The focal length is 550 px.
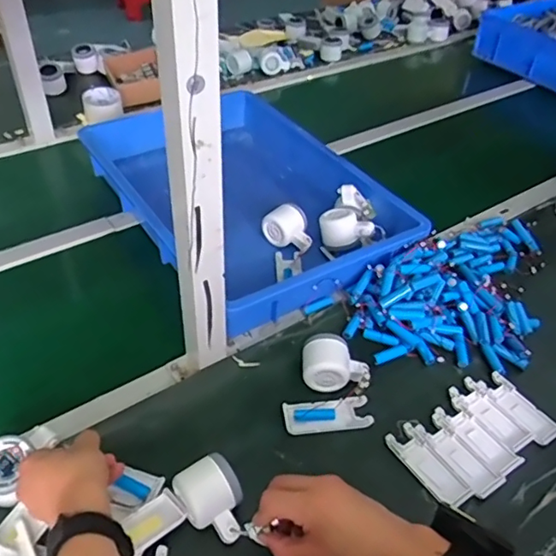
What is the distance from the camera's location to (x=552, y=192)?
1097 millimetres

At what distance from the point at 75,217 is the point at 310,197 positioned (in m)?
0.583

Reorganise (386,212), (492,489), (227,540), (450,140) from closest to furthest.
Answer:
(227,540)
(492,489)
(386,212)
(450,140)

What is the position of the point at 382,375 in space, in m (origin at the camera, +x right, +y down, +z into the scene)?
(0.137, 0.127, 0.720)

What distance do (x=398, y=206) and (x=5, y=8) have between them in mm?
796

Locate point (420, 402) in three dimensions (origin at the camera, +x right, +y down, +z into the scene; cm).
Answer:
(18.1, 15.8, 69.9)

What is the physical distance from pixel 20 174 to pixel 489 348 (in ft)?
3.350

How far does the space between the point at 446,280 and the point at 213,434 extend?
1.349ft

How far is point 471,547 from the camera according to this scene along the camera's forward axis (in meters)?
0.486

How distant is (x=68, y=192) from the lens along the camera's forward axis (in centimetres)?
124.5

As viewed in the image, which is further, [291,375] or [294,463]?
[291,375]

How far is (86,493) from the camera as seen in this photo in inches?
17.53

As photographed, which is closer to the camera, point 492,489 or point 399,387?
point 492,489

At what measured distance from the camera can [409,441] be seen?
655 millimetres

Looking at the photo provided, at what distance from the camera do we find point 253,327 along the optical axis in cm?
77.8

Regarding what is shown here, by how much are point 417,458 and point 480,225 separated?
1.630 feet

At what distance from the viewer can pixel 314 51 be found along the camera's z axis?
5.369 ft

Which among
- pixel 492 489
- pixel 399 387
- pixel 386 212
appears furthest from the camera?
pixel 386 212

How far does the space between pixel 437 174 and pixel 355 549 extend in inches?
57.44

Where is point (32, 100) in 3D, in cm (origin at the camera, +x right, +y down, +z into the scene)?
(-50.3, -36.3, 112.3)

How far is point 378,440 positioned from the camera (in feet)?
2.141

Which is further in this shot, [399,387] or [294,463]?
[399,387]

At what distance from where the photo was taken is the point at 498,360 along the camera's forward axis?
747mm
